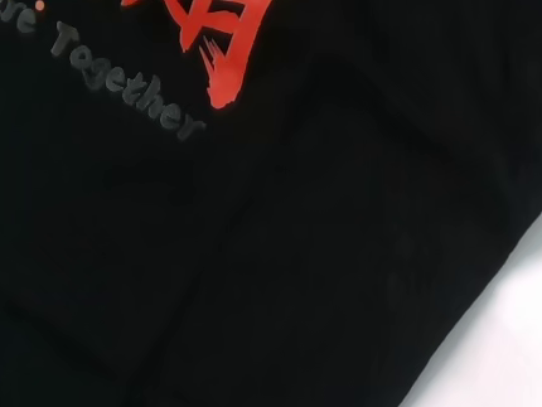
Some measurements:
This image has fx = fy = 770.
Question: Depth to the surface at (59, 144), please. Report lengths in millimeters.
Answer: 292

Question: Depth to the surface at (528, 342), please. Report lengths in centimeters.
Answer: 25.5

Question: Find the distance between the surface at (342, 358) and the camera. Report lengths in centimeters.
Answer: 27.0

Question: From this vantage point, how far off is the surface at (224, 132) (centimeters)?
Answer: 27.5

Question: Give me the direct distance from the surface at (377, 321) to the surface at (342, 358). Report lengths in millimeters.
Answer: 18

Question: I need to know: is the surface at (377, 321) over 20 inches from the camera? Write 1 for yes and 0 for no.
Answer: 0

